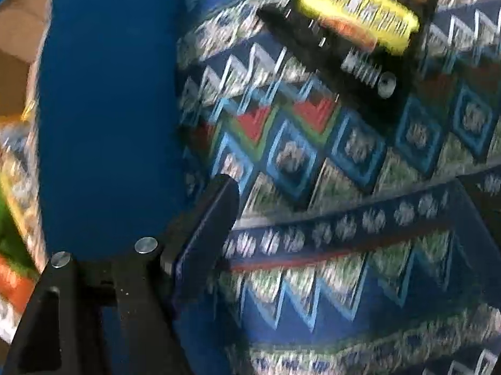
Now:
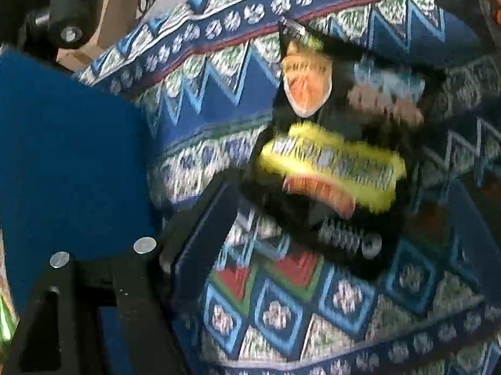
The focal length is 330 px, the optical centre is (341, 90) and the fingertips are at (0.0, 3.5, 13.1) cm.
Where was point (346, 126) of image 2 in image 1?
out of view
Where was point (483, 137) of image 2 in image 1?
[480, 26]
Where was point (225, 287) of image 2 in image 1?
[242, 132]
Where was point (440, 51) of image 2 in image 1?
out of view
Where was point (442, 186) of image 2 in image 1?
[446, 59]
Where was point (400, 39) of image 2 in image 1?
out of view
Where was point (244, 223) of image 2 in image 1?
[272, 66]
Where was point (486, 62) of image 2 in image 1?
out of view
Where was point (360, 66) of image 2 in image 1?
out of view
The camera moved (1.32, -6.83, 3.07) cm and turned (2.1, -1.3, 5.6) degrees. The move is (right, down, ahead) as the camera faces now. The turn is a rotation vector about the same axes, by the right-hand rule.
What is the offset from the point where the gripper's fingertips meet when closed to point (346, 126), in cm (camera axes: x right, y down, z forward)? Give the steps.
Match in image 1: out of view, so can't triangulate
Depth by eye: about 13.7 cm
Right of the camera = (x - centre x) * depth / focal length = (346 - 341) * 13.7 / 330 = 0.2 cm
Down from the camera = (y - centre y) * depth / focal length = (126 - 90) * 13.7 / 330 = 1.5 cm
From the fingertips = (right, down, depth) - fingertips = (0.2, 1.5, 13.7) - (0.0, 3.5, 13.1) = (0.2, -2.0, 0.6) cm
Would the fingertips close on that exact spot? maybe
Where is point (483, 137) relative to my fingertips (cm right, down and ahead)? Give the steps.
Match in image 1: (480, 26)
Lens distortion: too large to triangulate
Depth by eye: about 16.5 cm
Right of the camera: about 7.7 cm
Down from the camera: about 2.5 cm
From the fingertips = (right, down, depth) - fingertips = (7.7, 2.5, 16.5) - (0.0, 3.5, 13.1) = (7.7, -1.0, 3.4) cm
Would the fingertips close on that exact spot? no
